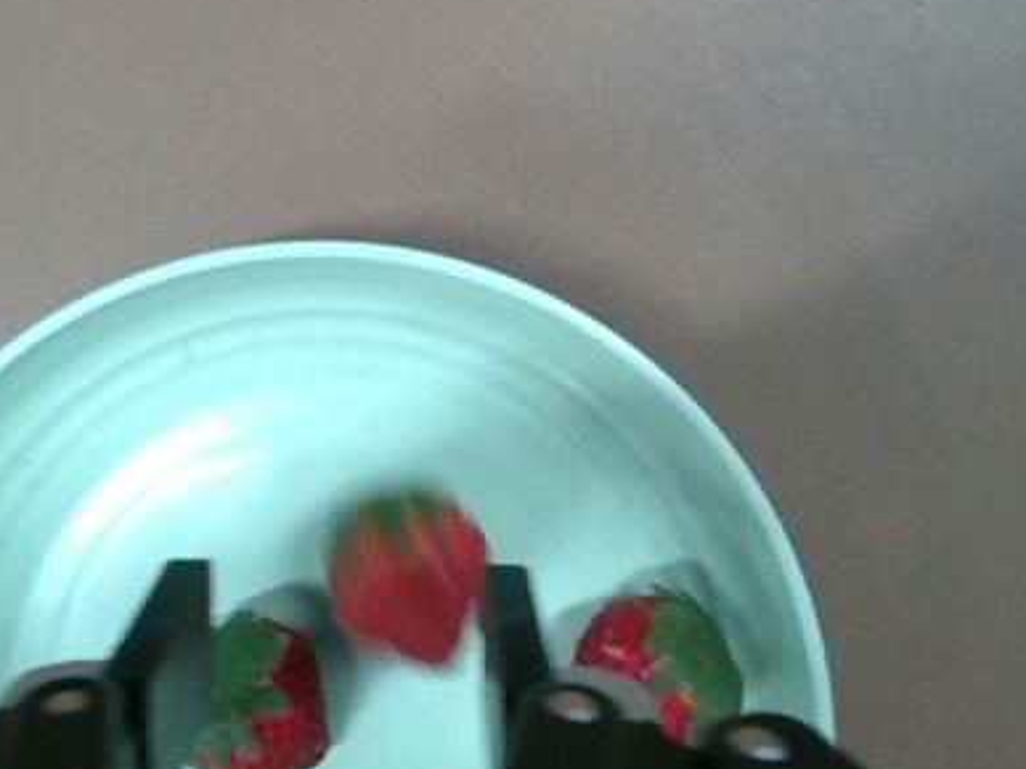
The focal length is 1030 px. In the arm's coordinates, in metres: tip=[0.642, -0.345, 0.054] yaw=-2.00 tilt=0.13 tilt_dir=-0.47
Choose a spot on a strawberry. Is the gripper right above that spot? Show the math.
Strawberry: at (269, 733)
Going straight down, the gripper lands at: (355, 595)
Error right in the picture ≈ -0.016 m
Error up in the picture ≈ -0.024 m
Picture right, in the arm's axes = (cos(yaw), sin(yaw)) = (cos(-2.00), sin(-2.00)) = (-0.416, -0.909)
Picture up, in the arm's axes = (-sin(yaw), cos(yaw)) = (0.909, -0.416)
Move = error right × picture right + error up × picture up = -0.016 × (-0.416, -0.909) + (-0.024) × (0.909, -0.416) = (-0.015, 0.025) m
Target = tip + move = (0.642, -0.345) + (-0.015, 0.025) = (0.627, -0.320) m
Distance to move = √((-0.015)² + 0.025²) = 0.029 m
Lined up (within 0.02 m)? 0.029 ≥ 0.02, so no
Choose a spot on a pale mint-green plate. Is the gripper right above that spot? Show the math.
Pale mint-green plate: at (216, 401)
Going straight down, the gripper lands at: (355, 595)
Error right in the picture ≈ -0.030 m
Error up in the picture ≈ 0.037 m
Picture right, in the arm's axes = (cos(yaw), sin(yaw)) = (cos(-2.00), sin(-2.00)) = (-0.416, -0.909)
Picture up, in the arm's axes = (-sin(yaw), cos(yaw)) = (0.909, -0.416)
Move = error right × picture right + error up × picture up = -0.030 × (-0.416, -0.909) + 0.037 × (0.909, -0.416) = (0.046, 0.012) m
Target = tip + move = (0.642, -0.345) + (0.046, 0.012) = (0.688, -0.333) m
Distance to move = √(0.046² + 0.012²) = 0.048 m
Lined up (within 0.02 m)? 0.048 ≥ 0.02, so no
